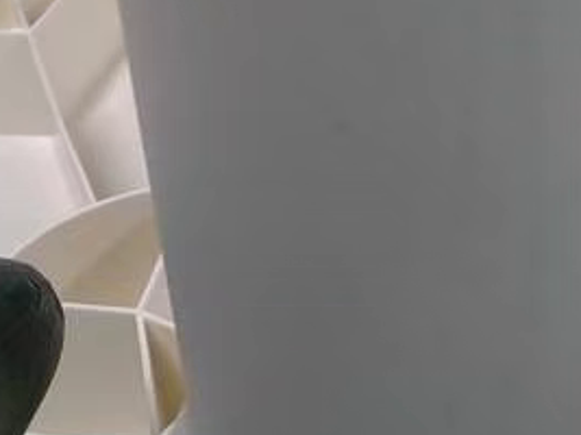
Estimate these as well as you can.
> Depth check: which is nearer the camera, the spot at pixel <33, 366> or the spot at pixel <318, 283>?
the spot at pixel <318, 283>
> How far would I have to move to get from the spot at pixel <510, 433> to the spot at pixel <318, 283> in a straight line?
0.6 in
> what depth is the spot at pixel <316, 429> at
2.4 in
